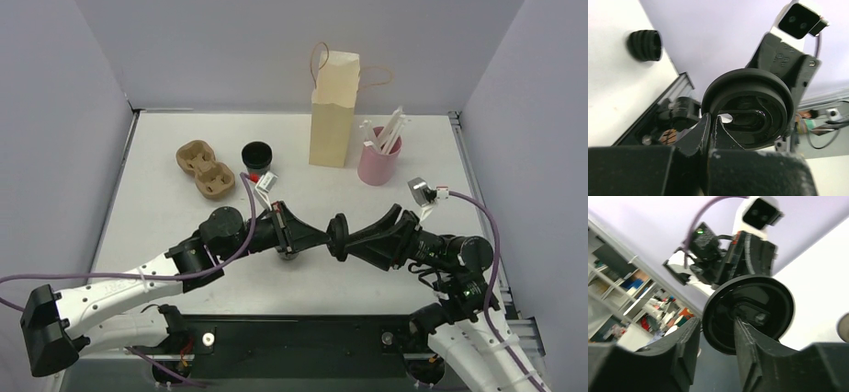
Question: Which one is closer to the lens, the surface at x=805, y=285 or the lid near x=749, y=312, in this image?
Answer: The lid near x=749, y=312.

Question: Depth reading at the surface at x=596, y=322? Answer in centimeters.
Answer: 356.3 centimetres.

Question: Is the gap between the camera and the surface at x=730, y=319 smaller than 20 centimetres?
Answer: Yes.

Question: Could you estimate how far the surface at x=798, y=286 is from the camera? Answer in centimeters.
Answer: 62.6 centimetres.

Question: i need the depth for the surface at x=606, y=236
Answer in centimeters.
Answer: 75.4 centimetres.

Question: What's the depth of the surface at x=786, y=238 in this frame? Answer in centimeters.
Answer: 75.7 centimetres.

Question: Checking: how far is the surface at x=646, y=245 from my camera right now? Answer in centimeters.
Answer: 78.6 centimetres.

